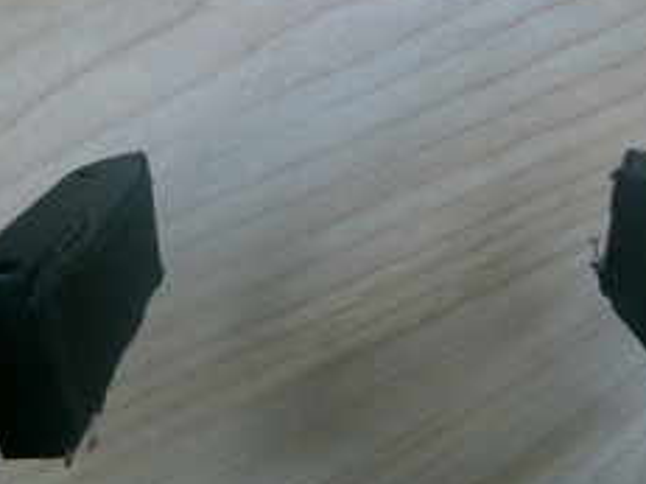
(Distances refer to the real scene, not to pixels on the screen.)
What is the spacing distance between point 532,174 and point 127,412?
0.09m

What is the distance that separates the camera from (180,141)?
5.11 inches

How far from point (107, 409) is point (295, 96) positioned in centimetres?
7.4

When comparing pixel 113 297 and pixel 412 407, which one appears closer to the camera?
pixel 113 297

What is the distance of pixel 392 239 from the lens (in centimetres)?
12.2

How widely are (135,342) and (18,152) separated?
0.164 feet

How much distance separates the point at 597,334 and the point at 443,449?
0.04 metres

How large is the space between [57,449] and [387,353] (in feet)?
0.21

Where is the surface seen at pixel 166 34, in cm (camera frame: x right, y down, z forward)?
(-3.5, -4.6, 13.3)

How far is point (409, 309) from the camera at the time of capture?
120 mm

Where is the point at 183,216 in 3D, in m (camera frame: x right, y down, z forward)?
(-0.029, -0.005, 0.128)

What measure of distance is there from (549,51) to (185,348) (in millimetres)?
97

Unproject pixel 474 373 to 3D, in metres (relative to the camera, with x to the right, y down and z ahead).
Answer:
(0.029, 0.025, 0.117)

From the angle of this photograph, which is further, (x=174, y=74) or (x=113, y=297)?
(x=174, y=74)

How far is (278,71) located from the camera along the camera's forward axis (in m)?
0.13

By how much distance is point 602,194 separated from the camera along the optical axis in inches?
4.70

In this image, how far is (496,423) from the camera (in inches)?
4.55

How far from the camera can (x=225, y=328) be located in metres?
0.12

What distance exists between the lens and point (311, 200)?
0.411 ft

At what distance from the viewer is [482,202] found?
12.1 cm
